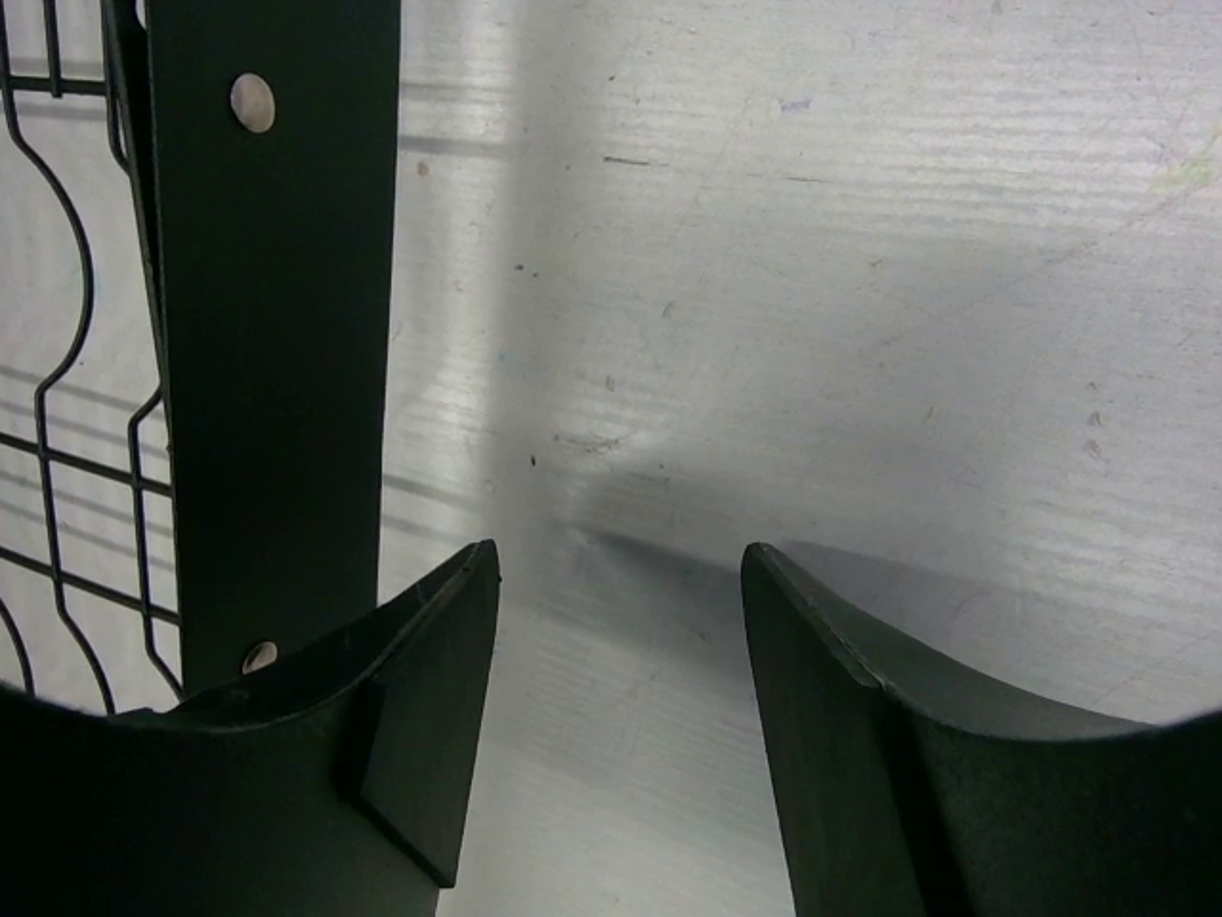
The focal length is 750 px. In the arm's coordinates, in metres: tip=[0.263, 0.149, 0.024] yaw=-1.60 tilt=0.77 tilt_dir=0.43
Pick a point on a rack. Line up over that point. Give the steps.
Rack: pixel (277, 325)
Where the gripper would land: (643, 543)
Offset right in the picture ≈ -0.045 m
Offset up in the picture ≈ 0.047 m
Picture right, in the arm's axes = (cos(yaw), sin(yaw)) = (cos(-1.60), sin(-1.60)) = (-0.029, -1.000)
Picture up, in the arm's axes = (-sin(yaw), cos(yaw)) = (1.000, -0.029)
Move = offset right × picture right + offset up × picture up = -0.045 × (-0.029, -1.000) + 0.047 × (1.000, -0.029) = (0.048, 0.044) m
Goal = tip + move = (0.263, 0.149) + (0.048, 0.044) = (0.311, 0.193) m
Distance to move = √(0.048² + 0.044²) = 0.065 m
Already lined up (within 0.02 m)? 0.065 ≥ 0.02, so no
